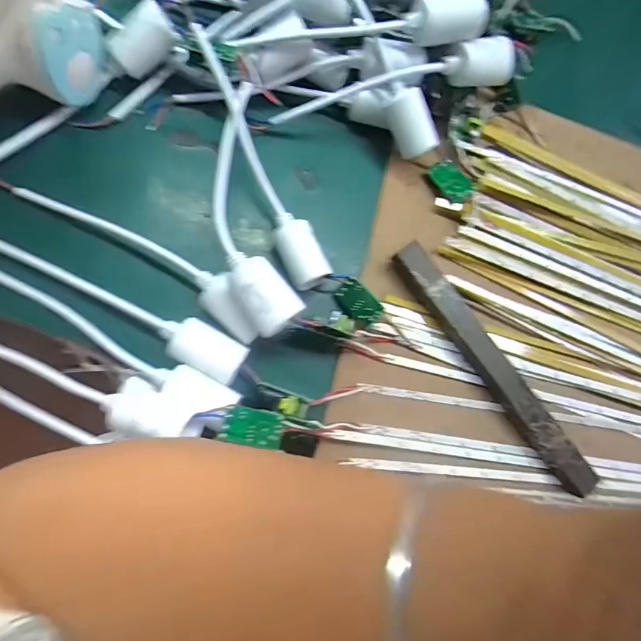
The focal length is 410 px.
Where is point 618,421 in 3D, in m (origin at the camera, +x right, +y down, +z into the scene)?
(0.221, 0.075, 0.306)

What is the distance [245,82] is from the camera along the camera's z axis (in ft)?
0.936

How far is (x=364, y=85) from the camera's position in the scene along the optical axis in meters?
0.300

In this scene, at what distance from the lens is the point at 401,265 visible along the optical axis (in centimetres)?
29.9

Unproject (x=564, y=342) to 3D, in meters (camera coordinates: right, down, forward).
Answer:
(0.187, 0.017, 0.317)

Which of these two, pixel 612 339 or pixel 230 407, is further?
pixel 612 339

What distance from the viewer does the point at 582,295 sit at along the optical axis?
32.9cm

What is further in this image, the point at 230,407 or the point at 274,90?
the point at 274,90

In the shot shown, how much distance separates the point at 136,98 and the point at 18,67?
0.070 meters

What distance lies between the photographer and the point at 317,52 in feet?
0.996

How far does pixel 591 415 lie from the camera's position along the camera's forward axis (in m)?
0.308

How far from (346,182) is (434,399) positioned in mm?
179

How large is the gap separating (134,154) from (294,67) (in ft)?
0.438

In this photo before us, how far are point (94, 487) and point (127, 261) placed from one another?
17.7cm

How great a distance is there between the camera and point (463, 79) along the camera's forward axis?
1.004 feet

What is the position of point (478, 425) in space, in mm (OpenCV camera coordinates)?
(122, 81, 319)

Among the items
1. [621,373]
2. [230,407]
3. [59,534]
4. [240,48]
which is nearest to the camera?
[59,534]

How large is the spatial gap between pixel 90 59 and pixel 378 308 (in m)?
0.253

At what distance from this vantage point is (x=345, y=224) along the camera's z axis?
315 mm

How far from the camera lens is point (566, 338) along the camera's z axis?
31.7 centimetres

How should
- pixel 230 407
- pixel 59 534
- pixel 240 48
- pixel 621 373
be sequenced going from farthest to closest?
pixel 621 373 > pixel 240 48 > pixel 230 407 > pixel 59 534

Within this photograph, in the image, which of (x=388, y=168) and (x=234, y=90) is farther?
(x=388, y=168)

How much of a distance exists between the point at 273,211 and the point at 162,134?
0.343ft
